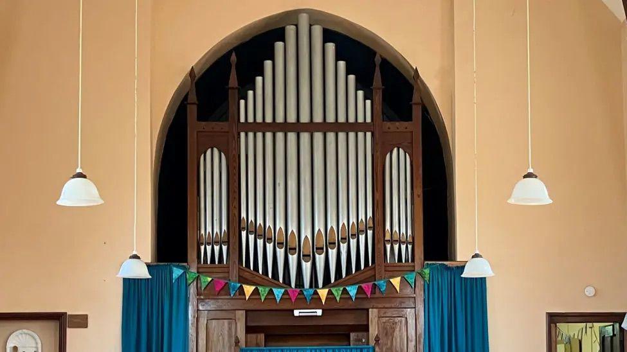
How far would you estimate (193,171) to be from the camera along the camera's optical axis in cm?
1127

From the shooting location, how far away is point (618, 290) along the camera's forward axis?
11281 mm

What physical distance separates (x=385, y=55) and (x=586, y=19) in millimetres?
2294

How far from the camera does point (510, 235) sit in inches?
446

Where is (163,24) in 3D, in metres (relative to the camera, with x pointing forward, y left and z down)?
(11.76, 1.69, -1.70)

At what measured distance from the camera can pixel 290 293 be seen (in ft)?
36.4

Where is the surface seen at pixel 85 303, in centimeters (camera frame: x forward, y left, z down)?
(1106, 241, 135)

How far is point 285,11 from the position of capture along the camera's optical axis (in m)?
11.9

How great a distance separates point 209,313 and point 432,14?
4169 millimetres

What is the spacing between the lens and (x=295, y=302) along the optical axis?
11164 mm

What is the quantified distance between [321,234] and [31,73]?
142 inches

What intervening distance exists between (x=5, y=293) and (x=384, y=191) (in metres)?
4.16

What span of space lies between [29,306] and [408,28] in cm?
514

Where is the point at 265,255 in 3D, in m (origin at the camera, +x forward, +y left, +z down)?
(11.30, 0.52, 0.86)

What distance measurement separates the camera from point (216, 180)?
443 inches

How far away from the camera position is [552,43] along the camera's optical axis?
11.6 metres

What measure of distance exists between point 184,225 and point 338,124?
88.9 inches

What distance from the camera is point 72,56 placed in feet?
37.5
